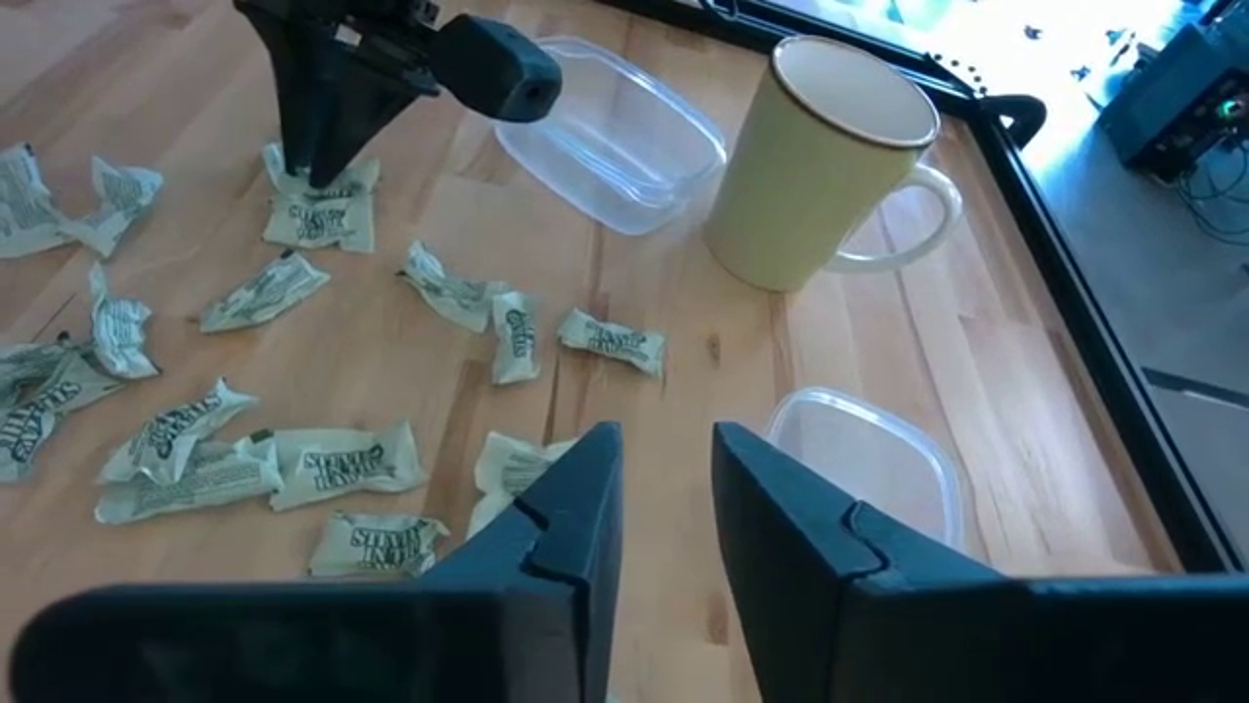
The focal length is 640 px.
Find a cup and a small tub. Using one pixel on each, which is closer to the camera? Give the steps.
Cup: pixel (830, 161), depth ≈ 31.2 cm
Small tub: pixel (859, 454), depth ≈ 28.0 cm
Depths: 28.0 < 31.2
Closer: small tub
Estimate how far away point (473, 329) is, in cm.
31.3
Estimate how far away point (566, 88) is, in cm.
43.2
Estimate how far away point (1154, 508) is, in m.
0.37
